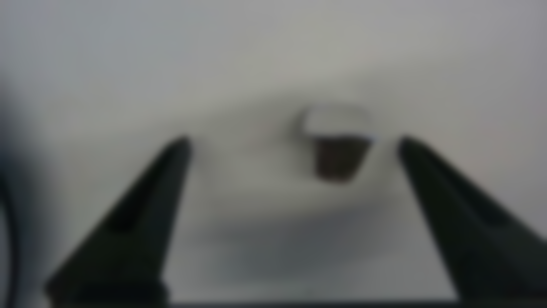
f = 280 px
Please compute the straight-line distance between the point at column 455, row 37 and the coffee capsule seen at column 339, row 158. ~8 centimetres
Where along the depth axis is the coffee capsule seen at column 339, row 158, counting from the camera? ~11 centimetres
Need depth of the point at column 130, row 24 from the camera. ~12 centimetres
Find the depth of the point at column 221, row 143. ~13 centimetres
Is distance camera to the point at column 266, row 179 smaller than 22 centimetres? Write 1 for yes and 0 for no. 1
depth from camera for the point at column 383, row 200 ~13 centimetres
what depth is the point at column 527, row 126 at ~13 centimetres
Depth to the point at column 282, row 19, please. ~12 centimetres
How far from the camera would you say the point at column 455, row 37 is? ~12 centimetres
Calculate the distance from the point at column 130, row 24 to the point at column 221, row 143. ~7 centimetres
